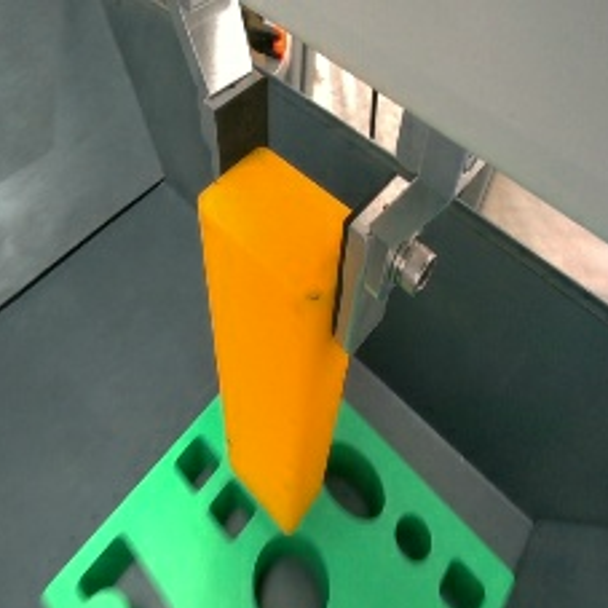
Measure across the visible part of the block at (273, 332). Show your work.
True span ≈ 17.2 cm
Endpoints: (273, 154), (273, 518)
Span in the image = 518 − 154 = 364 px
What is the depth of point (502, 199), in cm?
39.9
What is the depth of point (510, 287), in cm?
30.8
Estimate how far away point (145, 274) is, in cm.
46.9
